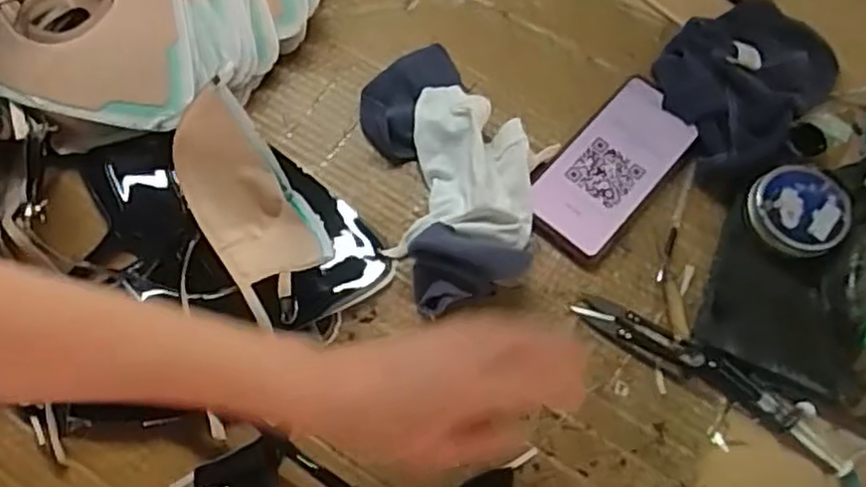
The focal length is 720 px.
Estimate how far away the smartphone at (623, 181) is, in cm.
56.8
